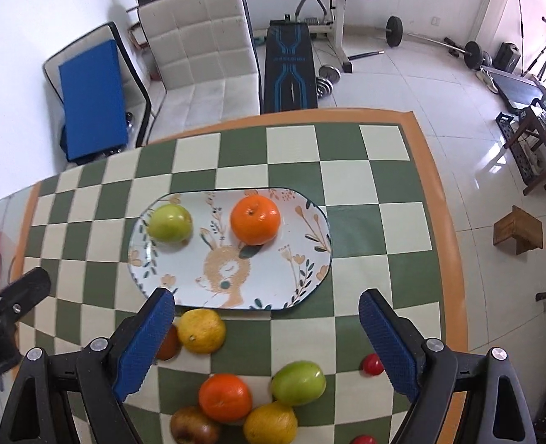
How much distance separates the camera from the brown-red apple seen at (194, 428)? Roughly is fine.
The brown-red apple seen at (194, 428) sits 214 mm from the camera.
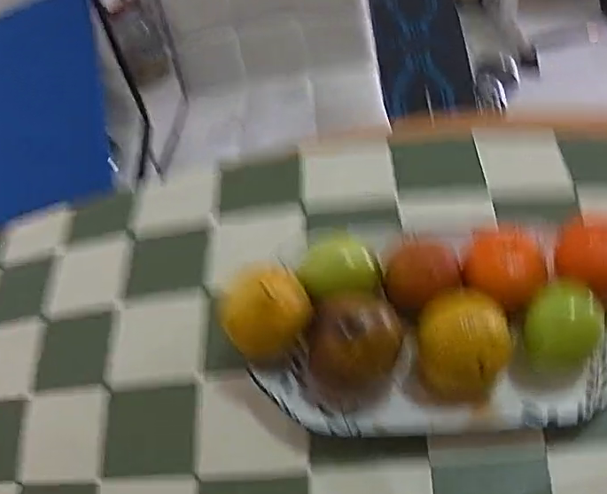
How much distance separates the camera from the point at (215, 123)? Roughly is fine.
The point at (215, 123) sits 1065 mm from the camera.
